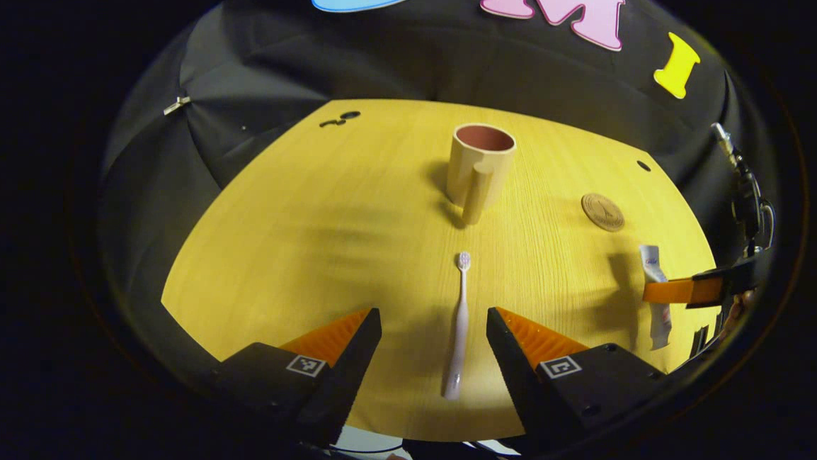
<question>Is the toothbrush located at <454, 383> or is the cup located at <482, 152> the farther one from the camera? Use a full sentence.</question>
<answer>Depth comparison of the toothbrush located at <454, 383> and the cup located at <482, 152>: the farther is the cup.</answer>
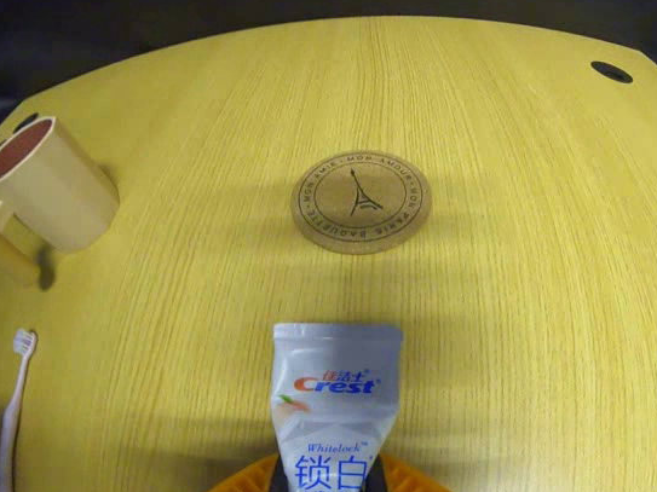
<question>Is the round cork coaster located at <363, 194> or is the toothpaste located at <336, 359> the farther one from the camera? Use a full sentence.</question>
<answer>Depth comparison of the round cork coaster located at <363, 194> and the toothpaste located at <336, 359>: the farther is the round cork coaster.</answer>
